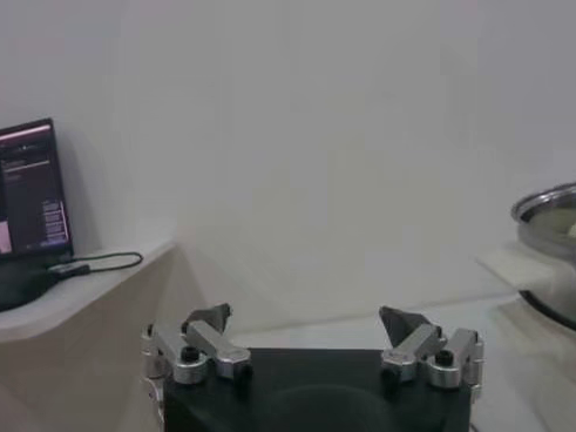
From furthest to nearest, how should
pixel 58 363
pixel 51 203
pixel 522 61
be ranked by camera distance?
pixel 58 363, pixel 51 203, pixel 522 61

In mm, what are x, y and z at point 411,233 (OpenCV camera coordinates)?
(211, 29, 659)

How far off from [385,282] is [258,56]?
0.44 m

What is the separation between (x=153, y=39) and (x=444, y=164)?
542 mm

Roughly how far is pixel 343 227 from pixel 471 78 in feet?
1.03

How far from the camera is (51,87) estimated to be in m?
0.71

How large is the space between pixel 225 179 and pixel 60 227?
12.33 inches

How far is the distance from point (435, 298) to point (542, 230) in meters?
0.39

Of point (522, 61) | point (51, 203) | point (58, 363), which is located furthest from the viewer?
point (58, 363)

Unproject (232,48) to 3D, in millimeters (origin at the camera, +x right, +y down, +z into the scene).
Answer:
(-93, -283, 654)

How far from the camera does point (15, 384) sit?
837 millimetres

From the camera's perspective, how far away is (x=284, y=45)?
0.64m

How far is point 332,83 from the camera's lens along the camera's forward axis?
0.64m

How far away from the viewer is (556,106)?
0.59m

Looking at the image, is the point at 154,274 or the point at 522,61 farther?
the point at 154,274

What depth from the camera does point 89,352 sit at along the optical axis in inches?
31.21

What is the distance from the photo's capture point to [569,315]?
0.29 meters

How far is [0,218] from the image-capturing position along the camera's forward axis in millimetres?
714

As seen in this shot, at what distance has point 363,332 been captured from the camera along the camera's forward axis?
0.63 metres

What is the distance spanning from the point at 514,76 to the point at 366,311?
0.45 meters

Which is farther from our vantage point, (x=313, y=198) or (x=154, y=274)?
(x=154, y=274)

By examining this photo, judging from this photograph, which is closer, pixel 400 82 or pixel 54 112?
pixel 400 82

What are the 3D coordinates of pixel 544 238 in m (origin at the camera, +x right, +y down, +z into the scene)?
(0.202, 0.018, 0.299)
